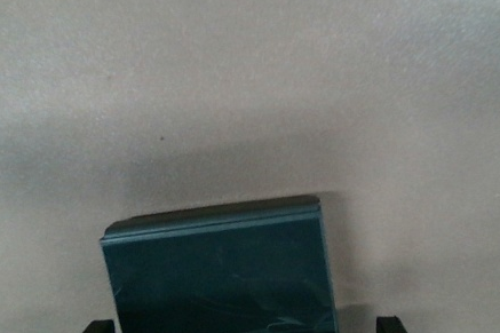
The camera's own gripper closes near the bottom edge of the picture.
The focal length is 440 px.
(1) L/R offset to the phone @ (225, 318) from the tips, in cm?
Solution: 0.5 centimetres left
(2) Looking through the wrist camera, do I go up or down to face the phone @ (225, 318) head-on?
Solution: up
